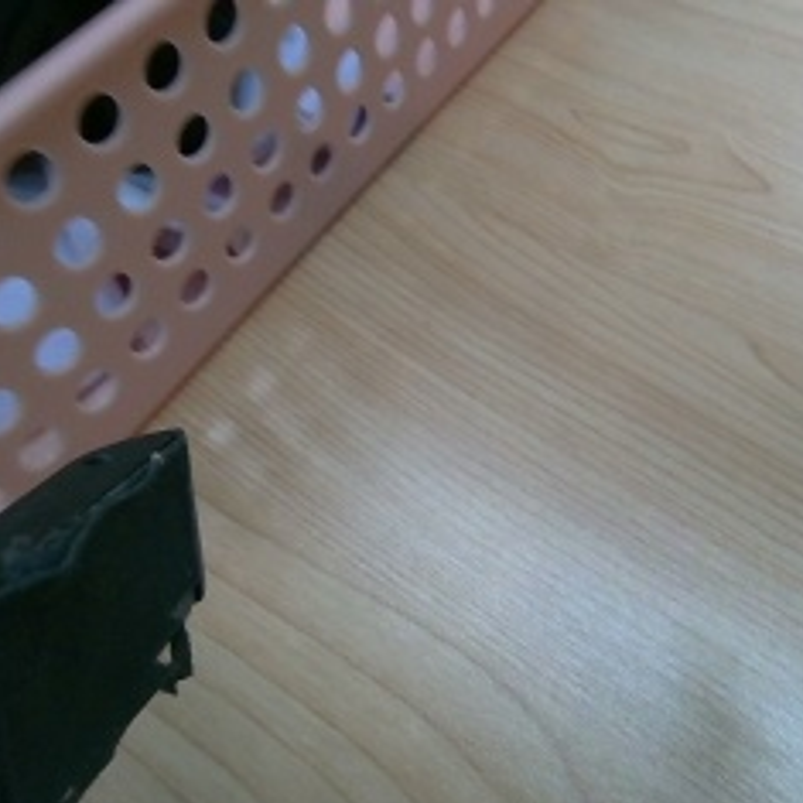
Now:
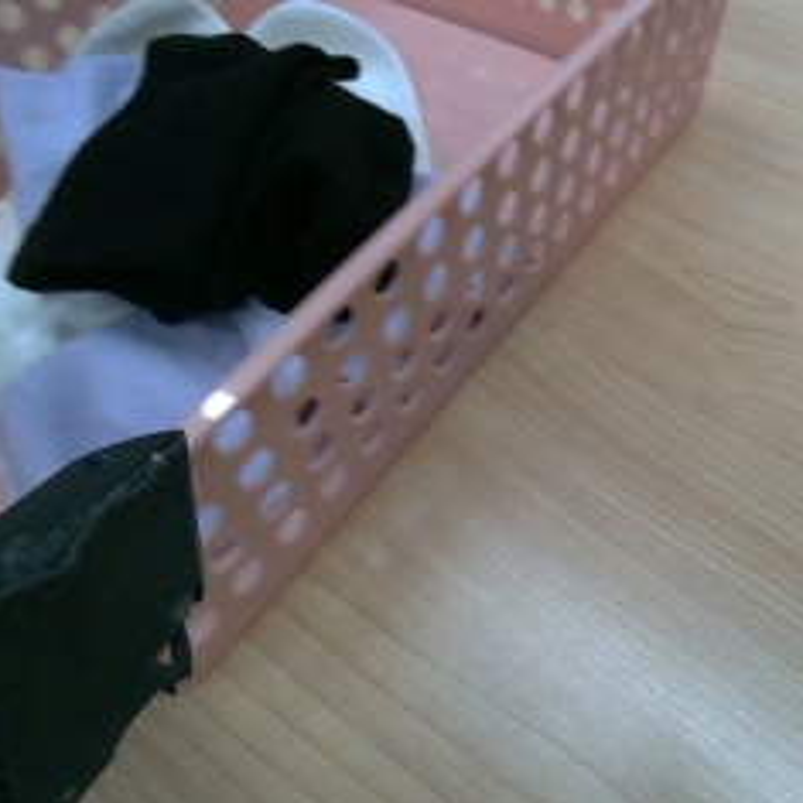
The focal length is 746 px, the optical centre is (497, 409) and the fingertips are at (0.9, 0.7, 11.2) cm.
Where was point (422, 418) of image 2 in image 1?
[267, 279]
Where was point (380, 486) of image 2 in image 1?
[220, 355]
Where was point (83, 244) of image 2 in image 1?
out of view
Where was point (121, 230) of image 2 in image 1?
out of view
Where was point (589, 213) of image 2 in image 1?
[460, 48]
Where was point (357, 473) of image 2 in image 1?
[187, 338]
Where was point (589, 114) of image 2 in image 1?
out of view
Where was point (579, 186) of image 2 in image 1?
[441, 7]
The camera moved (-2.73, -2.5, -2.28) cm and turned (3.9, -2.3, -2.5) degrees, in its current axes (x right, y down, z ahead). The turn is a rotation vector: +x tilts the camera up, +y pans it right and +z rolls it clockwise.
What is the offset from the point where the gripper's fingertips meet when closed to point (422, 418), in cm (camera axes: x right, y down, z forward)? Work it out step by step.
Same point in image 1: (267, 279)
Lens distortion: small
With the camera's turn undone = (267, 279) rotated by (-3.9, 2.3, 2.5) degrees = (306, 323)
Disparity in x = 306 - 422 = -116 px
Pixels from centre = 306 - 497 = -191 px
Depth = (focal length · move right - pixels from centre · move ahead) / disparity = (746 · (-2.73) - (-191) · (-2.28)) / (-116) = (-2036.58 - 435.48) / (-116) = -2472.06 / (-116) = 21.3 cm
Right of the camera = (x - centre x) · depth / focal length = (422 - 497) · 21.3 / 746 = -2.1 cm
Down from the camera = (y - centre y) · depth / focal length = (418 - 409) · 21.3 / 746 = 0.3 cm
Offset = (right, down, depth) - fingertips = (-2.1, 0.3, 21.3) - (0.9, 0.7, 11.2) = (-3.0, -0.4, 10.1) cm
If I closed now, would that point be between the fingertips? no
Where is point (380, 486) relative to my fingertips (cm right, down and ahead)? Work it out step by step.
Same point in image 1: (220, 355)
Lens distortion: small
With the camera's turn undone = (220, 355) rotated by (-3.9, 2.3, 2.5) degrees = (256, 395)
Disparity in x = 256 - 380 = -124 px
Pixels from centre = 256 - 497 = -241 px
Depth = (focal length · move right - pixels from centre · move ahead) / disparity = (746 · (-2.73) - (-241) · (-2.28)) / (-124) = (-2036.58 - 549.48) / (-124) = -2586.06 / (-124) = 20.9 cm
Right of the camera = (x - centre x) · depth / focal length = (380 - 497) · 20.9 / 746 = -3.3 cm
Down from the camera = (y - centre y) · depth / focal length = (486 - 409) · 20.9 / 746 = 2.2 cm
Offset = (right, down, depth) - fingertips = (-3.3, 2.2, 20.9) - (0.9, 0.7, 11.2) = (-4.2, 1.5, 9.7) cm
If I closed now, would that point be between the fingertips? no
